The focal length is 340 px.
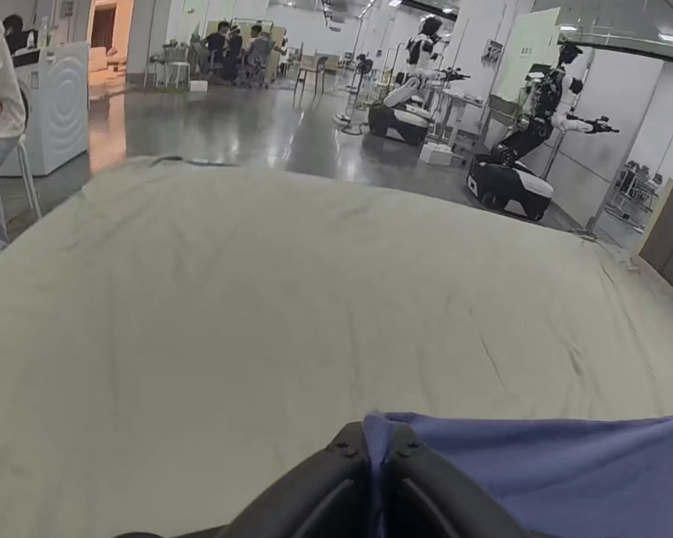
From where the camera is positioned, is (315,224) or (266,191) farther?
(266,191)

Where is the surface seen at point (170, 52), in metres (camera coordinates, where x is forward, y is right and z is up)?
(5.073, -3.200, 4.012)

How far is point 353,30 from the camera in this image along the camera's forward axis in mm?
6189

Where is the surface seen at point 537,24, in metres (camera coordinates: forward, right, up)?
(2.764, 2.200, 2.881)

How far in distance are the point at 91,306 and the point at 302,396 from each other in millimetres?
321

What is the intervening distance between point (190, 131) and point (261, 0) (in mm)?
5233

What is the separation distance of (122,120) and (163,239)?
11.934 feet

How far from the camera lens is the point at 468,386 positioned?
0.400 metres

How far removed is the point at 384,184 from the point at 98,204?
83.64 inches

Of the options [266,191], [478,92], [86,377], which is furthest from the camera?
[478,92]

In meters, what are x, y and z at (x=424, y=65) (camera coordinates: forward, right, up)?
(3.301, 0.925, 2.313)

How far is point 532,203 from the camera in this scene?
239.6cm

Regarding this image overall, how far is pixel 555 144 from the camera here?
117.68 inches

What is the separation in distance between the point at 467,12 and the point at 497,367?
6.517 metres

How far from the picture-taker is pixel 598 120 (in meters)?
1.963

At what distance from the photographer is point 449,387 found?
39.4cm

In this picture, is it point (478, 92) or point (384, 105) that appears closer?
point (384, 105)

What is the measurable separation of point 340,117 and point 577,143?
2.807 meters

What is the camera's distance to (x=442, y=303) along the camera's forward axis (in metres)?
0.544

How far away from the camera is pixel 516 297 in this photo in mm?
604

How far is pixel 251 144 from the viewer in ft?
9.223

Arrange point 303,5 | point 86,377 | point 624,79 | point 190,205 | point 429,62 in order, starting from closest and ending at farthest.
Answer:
point 86,377
point 190,205
point 624,79
point 429,62
point 303,5

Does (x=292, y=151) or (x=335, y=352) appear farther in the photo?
(x=292, y=151)
